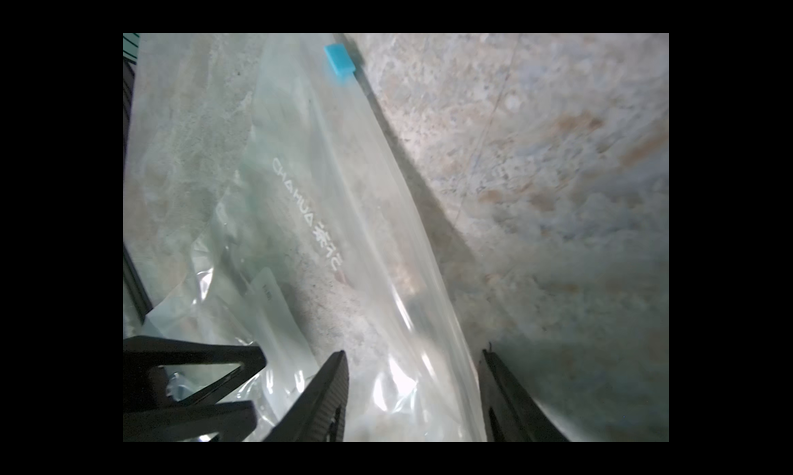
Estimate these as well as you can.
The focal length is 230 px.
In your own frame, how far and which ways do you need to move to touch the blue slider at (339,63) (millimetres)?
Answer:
34 millimetres to the left / 106 millimetres up / 58 millimetres forward
